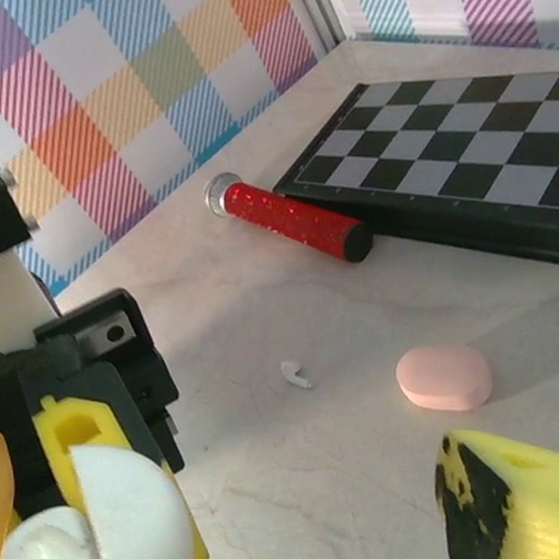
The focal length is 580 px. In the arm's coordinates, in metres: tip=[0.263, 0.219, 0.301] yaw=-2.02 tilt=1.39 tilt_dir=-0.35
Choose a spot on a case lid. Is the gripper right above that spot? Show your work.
Case lid: at (130, 515)
Spot straight below the gripper: below the picture
Gap right in the picture: about -0.023 m
Gap up in the picture: about 0.001 m
Picture right, in the arm's axes = (cos(yaw), sin(yaw)) = (cos(-2.02), sin(-2.02)) = (-0.434, -0.901)
Picture up, in the arm's axes = (-sin(yaw), cos(yaw)) = (0.901, -0.434)
Move = gap right * picture right + gap up * picture up = -0.023 * (-0.434, -0.901) + 0.001 * (0.901, -0.434) = (0.011, 0.020) m
New position = tip + move = (0.263, 0.219) + (0.011, 0.020) = (0.274, 0.239) m
Distance to move = sqrt(0.011^2 + 0.020^2) = 0.023 m
Lined up (within 0.02 m)? 0.023 >= 0.02, so no
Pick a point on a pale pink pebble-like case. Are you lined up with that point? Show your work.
Pale pink pebble-like case: at (443, 376)
Spot straight below the gripper: below the picture
Gap right in the picture: about 0.028 m
Gap up in the picture: about 0.195 m
Picture right, in the arm's axes = (cos(yaw), sin(yaw)) = (cos(-2.02), sin(-2.02)) = (-0.434, -0.901)
Picture up, in the arm's axes = (-sin(yaw), cos(yaw)) = (0.901, -0.434)
Move = gap right * picture right + gap up * picture up = 0.028 * (-0.434, -0.901) + 0.195 * (0.901, -0.434) = (0.164, -0.110) m
New position = tip + move = (0.263, 0.219) + (0.164, -0.110) = (0.427, 0.109) m
Distance to move = sqrt(0.164^2 + (-0.110)^2) = 0.197 m
Lined up (within 0.02 m)? 0.197 >= 0.02, so no
